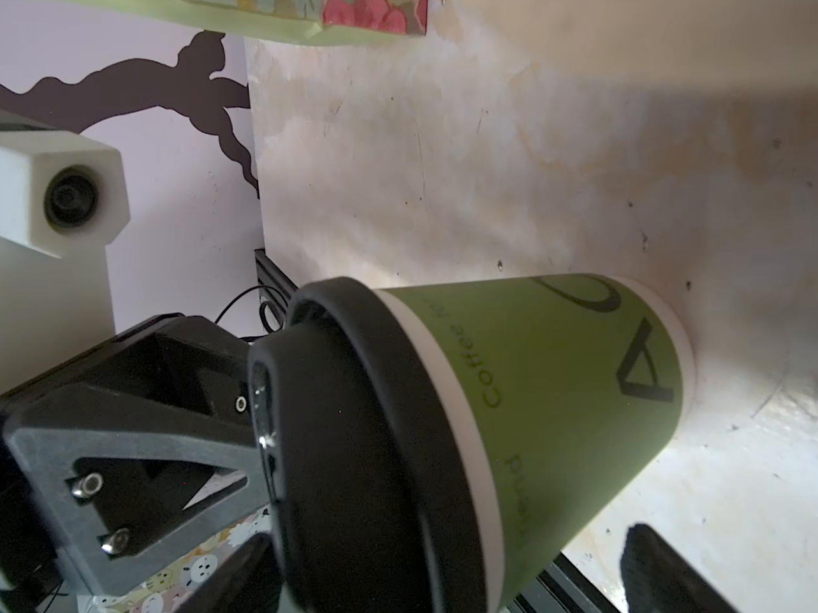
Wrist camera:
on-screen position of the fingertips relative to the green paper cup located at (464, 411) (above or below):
below
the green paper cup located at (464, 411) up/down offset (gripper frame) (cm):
up 3.6
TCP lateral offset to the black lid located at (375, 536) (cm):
left 1.1
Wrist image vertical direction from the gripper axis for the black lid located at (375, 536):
up
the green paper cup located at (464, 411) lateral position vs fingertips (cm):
right 0.4
